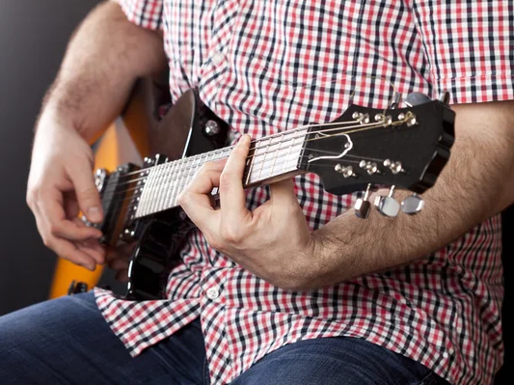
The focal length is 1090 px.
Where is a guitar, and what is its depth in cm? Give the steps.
Location: (268, 162)
Edge pixels: (86, 220), (453, 130)
Apparent size = √((453 − 86)² + (220 − 130)²) = 378 px
Real size ≈ 37.3 cm
Depth = focal length × real size ÷ apparent size = 1090 × 37.3 ÷ 378 = 107.6 cm
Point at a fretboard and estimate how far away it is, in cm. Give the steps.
Location: (256, 170)
Edge pixels: (140, 193), (302, 145)
Apparent size = √((302 − 140)² + (193 − 145)²) = 169 px
Real size ≈ 17.0 cm
Depth = focal length × real size ÷ apparent size = 1090 × 17.0 ÷ 169 = 109.6 cm
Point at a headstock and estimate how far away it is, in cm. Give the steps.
Location: (382, 149)
Edge pixels: (299, 166), (453, 135)
Apparent size = √((453 − 299)² + (166 − 135)²) = 157 px
Real size ≈ 14.2 cm
Depth = focal length × real size ÷ apparent size = 1090 × 14.2 ÷ 157 = 98.6 cm
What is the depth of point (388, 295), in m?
1.189
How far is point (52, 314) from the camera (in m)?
1.343
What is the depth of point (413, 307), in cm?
118.2
